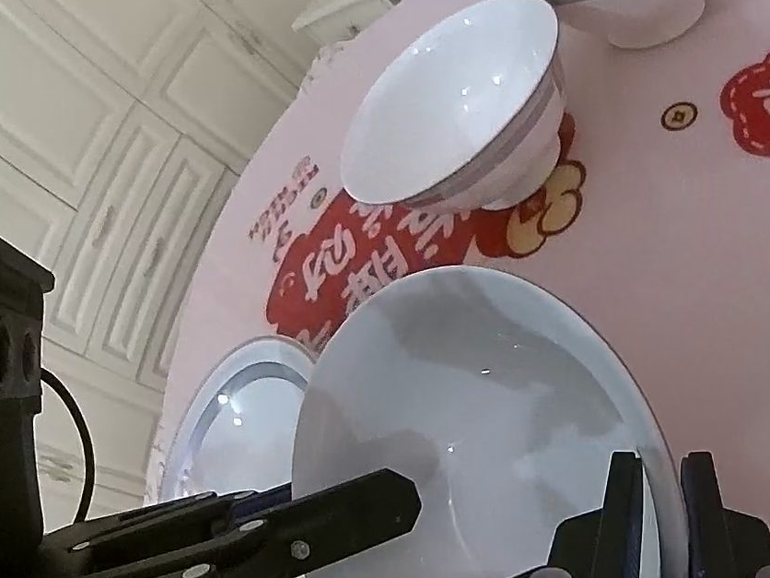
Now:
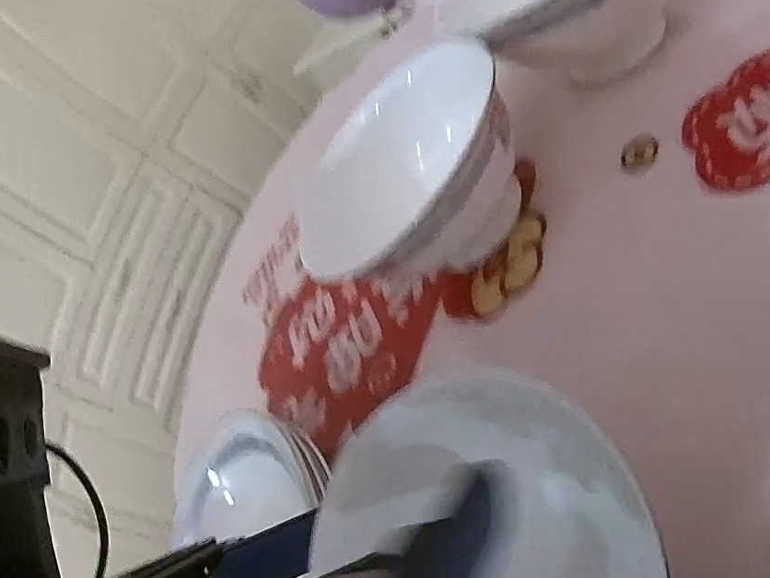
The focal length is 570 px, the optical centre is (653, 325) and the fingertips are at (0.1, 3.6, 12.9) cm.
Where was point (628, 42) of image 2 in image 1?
[671, 16]
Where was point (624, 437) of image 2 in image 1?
[645, 376]
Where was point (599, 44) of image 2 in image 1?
[643, 15]
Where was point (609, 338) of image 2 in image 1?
[645, 279]
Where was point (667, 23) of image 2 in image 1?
[706, 2]
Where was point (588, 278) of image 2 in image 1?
[624, 224]
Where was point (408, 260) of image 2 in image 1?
[452, 194]
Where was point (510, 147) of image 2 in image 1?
[563, 96]
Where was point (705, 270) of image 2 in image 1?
[740, 223]
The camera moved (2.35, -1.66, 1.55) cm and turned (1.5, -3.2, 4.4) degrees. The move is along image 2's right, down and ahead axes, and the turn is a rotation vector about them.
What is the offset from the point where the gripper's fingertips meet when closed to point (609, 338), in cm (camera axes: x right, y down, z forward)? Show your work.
In image 1: (645, 279)
Lens distortion: small
Without the rotation = (645, 279) rotated by (-1.5, 3.2, -4.4) degrees = (674, 293)
Shift in x = 674 - 609 = 65 px
Pixels from centre = 674 - 653 = 21 px
Depth = (focal length * move right - pixels from centre * move ahead) / shift = (570 * 2.35 - 21 * 1.55) / 65 = (1339.5 - 32.55) / 65 = 1306.95 / 65 = 20.1 cm
Right of the camera = (x - centre x) * depth / focal length = (609 - 653) * 20.1 / 570 = -1.6 cm
Down from the camera = (y - centre y) * depth / focal length = (338 - 325) * 20.1 / 570 = 0.5 cm
Offset = (right, down, depth) - fingertips = (-1.6, 0.5, 20.1) - (0.1, 3.6, 12.9) = (-1.7, -3.1, 7.2) cm
If I closed now, would that point be between the fingertips? no
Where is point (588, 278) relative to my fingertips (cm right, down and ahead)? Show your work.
In image 1: (624, 224)
Lens distortion: small
Without the rotation = (624, 224) rotated by (-1.5, 3.2, -4.4) degrees = (649, 241)
Shift in x = 649 - 588 = 61 px
Pixels from centre = 649 - 653 = -4 px
Depth = (focal length * move right - pixels from centre * move ahead) / shift = (570 * 2.35 - (-4) * 1.55) / 61 = (1339.5 - (-6.2)) / 61 = 1345.7 / 61 = 22.1 cm
Right of the camera = (x - centre x) * depth / focal length = (588 - 653) * 22.1 / 570 = -2.5 cm
Down from the camera = (y - centre y) * depth / focal length = (278 - 325) * 22.1 / 570 = -1.8 cm
Offset = (right, down, depth) - fingertips = (-2.5, -1.8, 22.1) - (0.1, 3.6, 12.9) = (-2.6, -5.4, 9.2) cm
If I closed now, would that point be between the fingertips? no
